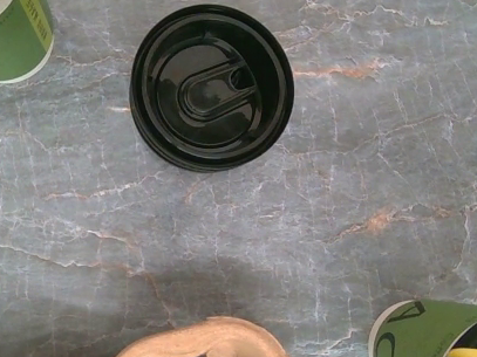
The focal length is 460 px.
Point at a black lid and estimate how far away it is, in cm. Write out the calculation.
Location: (211, 73)
Edge pixels: (212, 5), (212, 170)
Span in pixels = 170 - 5 = 165 px
Actual span: about 9.0 cm
Depth = focal length * actual span / span in pixels = 460 * 9.0 / 165 = 25.1 cm
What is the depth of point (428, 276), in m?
0.302
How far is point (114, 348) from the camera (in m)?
0.285
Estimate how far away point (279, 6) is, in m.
0.303
